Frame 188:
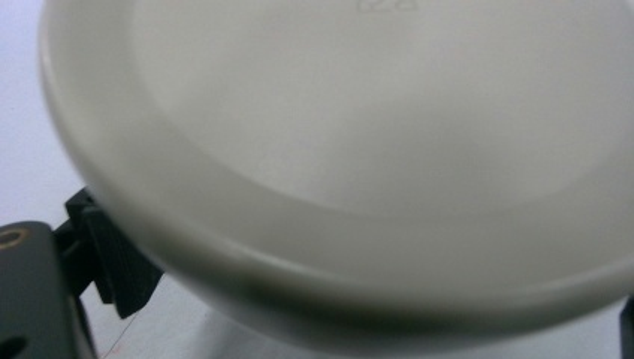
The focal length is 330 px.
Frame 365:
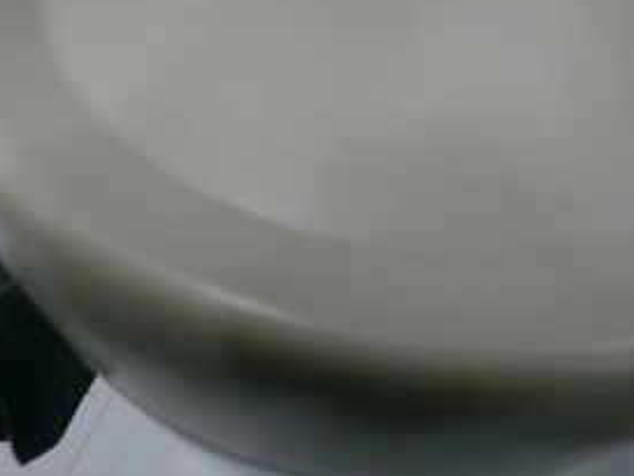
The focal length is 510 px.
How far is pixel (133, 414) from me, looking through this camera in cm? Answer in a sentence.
From the viewpoint of this photo, pixel (133, 414) is 17.8 cm away.
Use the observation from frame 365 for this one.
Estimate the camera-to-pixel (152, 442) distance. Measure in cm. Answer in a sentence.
Looking through the camera, pixel (152, 442) is about 17.4 cm away.
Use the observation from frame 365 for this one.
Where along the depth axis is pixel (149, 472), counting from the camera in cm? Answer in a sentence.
Pixel (149, 472) has a depth from the camera of 16.9 cm.
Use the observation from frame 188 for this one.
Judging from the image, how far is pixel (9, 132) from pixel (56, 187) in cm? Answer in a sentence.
As the crow flies, pixel (9, 132) to pixel (56, 187) is 4.3 cm.
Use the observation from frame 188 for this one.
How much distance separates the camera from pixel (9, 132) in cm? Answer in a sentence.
The distance between the lens and pixel (9, 132) is 15.9 cm.
